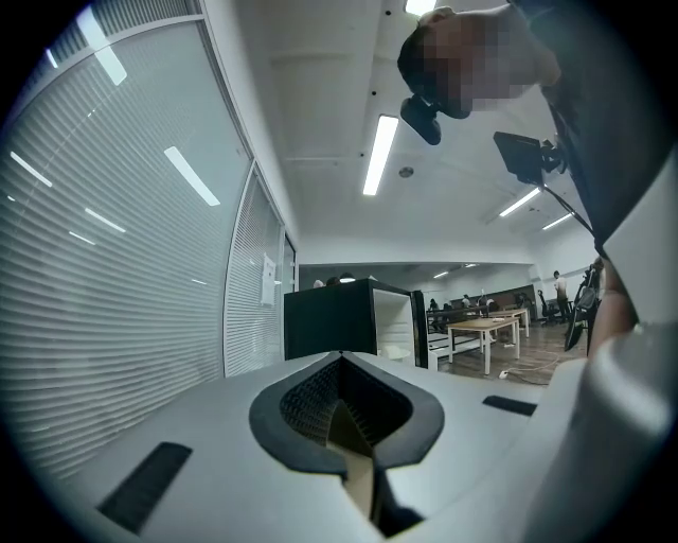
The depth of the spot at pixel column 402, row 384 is 6.4 centimeters.
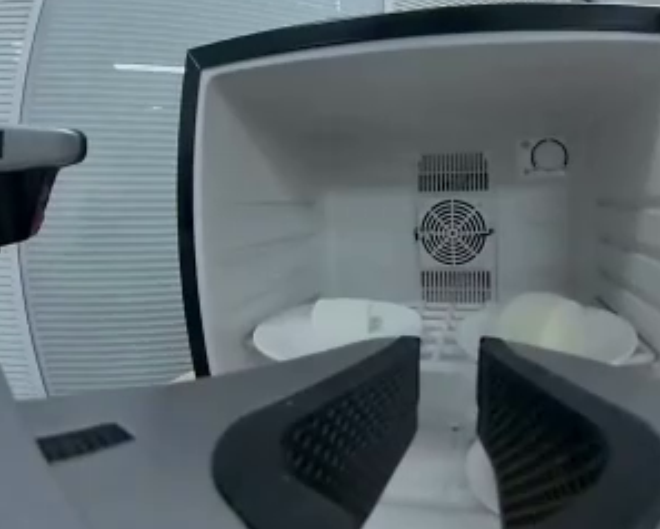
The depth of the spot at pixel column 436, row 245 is 40.7 centimeters.
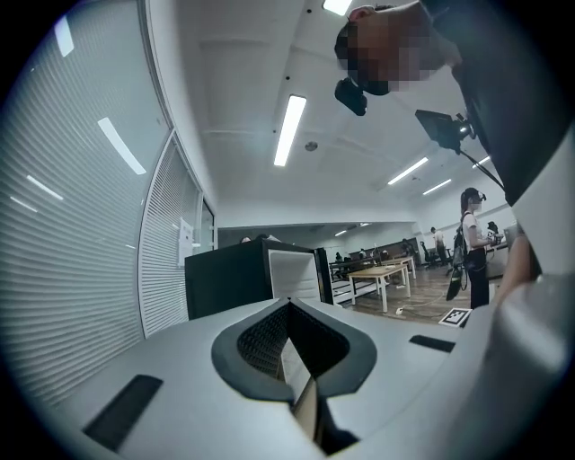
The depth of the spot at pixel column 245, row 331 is 6.2 centimeters.
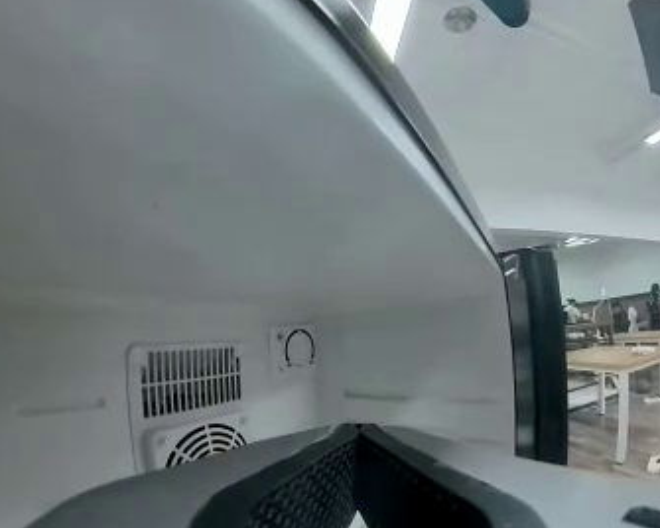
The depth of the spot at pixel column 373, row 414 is 30.7 centimeters.
